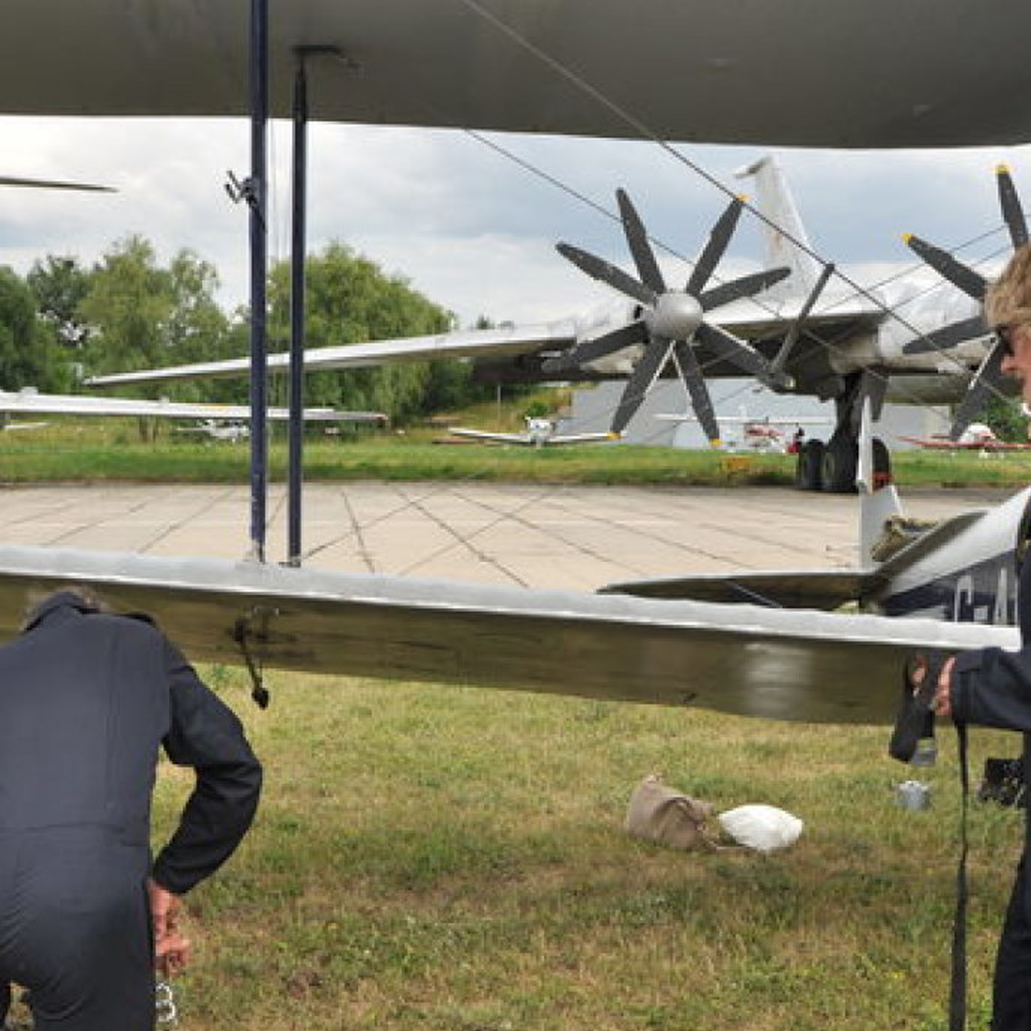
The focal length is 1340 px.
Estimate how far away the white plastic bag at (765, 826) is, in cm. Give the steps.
Edges: (717, 817), (800, 838)
True span ≈ 37.1 cm
Span in the image = sqrt((800 - 717)^2 + (838 - 817)^2) = 86 px
Distance from the camera = focal length * true span / span in the image = 1340 * 37.1 / 86 = 578.1 cm
